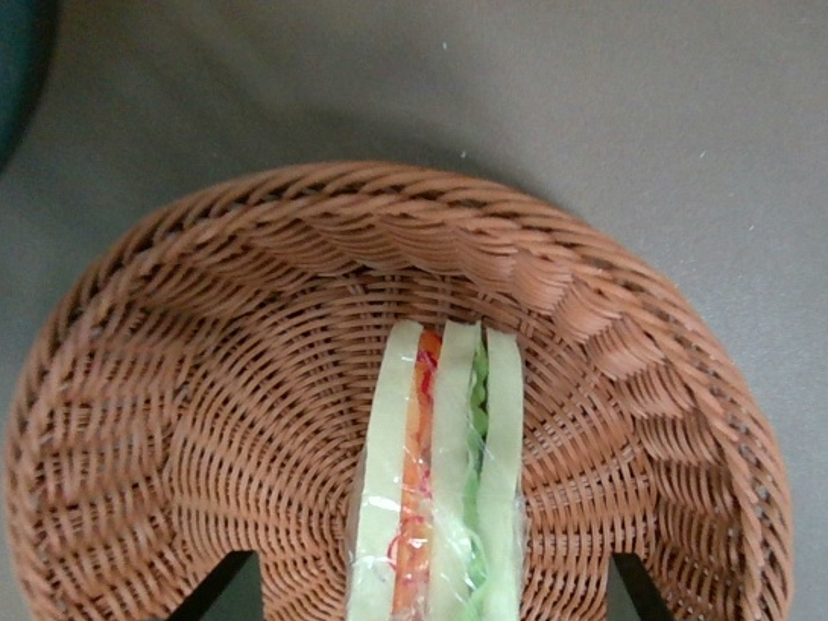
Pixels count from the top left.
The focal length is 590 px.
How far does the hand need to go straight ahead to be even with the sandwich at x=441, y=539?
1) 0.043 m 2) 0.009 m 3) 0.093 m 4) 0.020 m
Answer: 2
